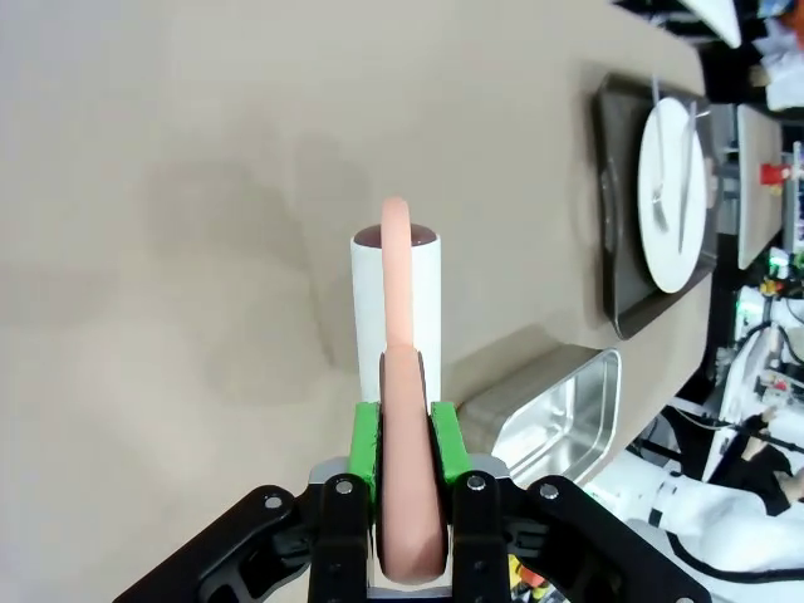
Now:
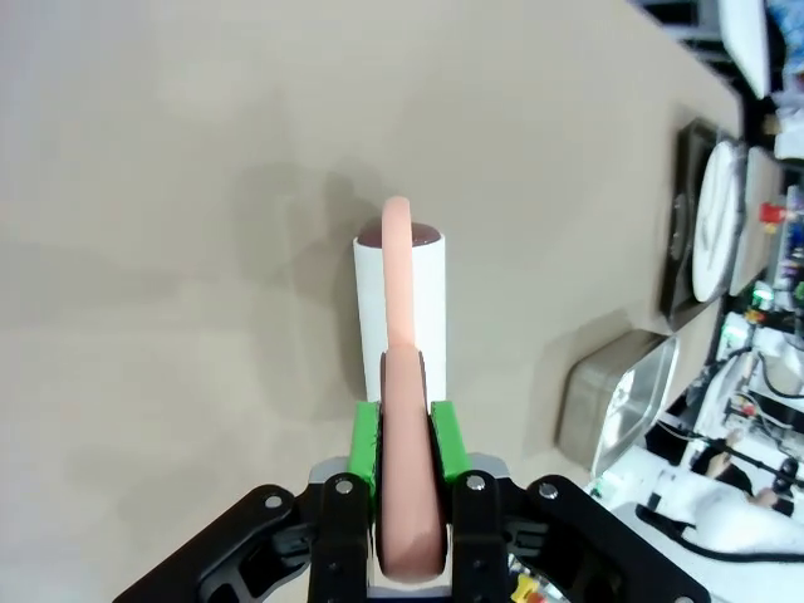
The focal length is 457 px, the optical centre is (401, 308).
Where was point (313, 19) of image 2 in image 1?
out of view
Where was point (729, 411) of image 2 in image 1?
[761, 388]
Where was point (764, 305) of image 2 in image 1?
[782, 273]
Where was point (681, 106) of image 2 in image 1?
[589, 62]
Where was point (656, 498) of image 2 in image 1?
[657, 514]
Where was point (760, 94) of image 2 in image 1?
[734, 44]
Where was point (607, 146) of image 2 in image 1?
[449, 133]
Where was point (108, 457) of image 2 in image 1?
out of view
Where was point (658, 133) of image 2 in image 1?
[551, 102]
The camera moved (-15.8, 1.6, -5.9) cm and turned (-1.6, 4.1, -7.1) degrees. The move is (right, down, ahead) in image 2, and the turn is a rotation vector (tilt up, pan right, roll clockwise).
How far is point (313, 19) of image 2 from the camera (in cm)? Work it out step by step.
In image 1: out of view, so can't triangulate
Depth by eye ~ 18.4 cm
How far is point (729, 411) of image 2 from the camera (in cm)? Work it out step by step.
In image 1: (761, 388)
Lens distortion: too large to triangulate
Depth by eye ~ 222.7 cm
